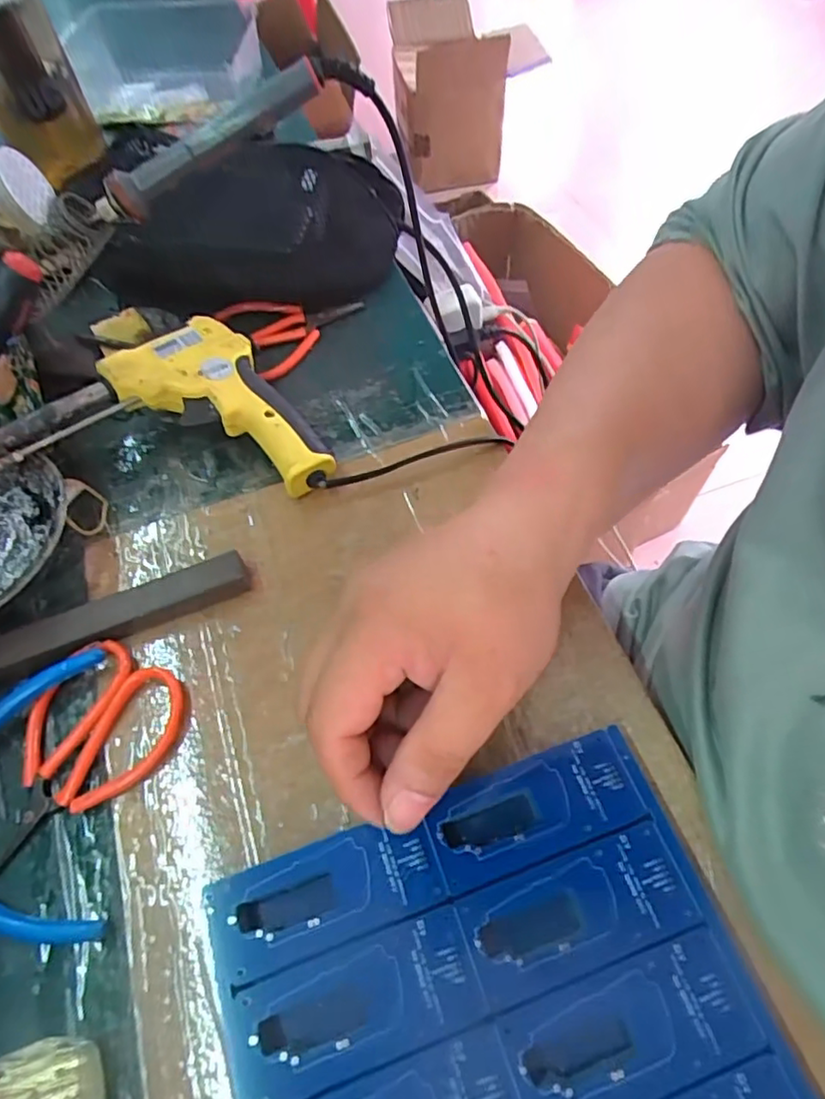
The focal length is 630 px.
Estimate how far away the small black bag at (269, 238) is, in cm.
46.4
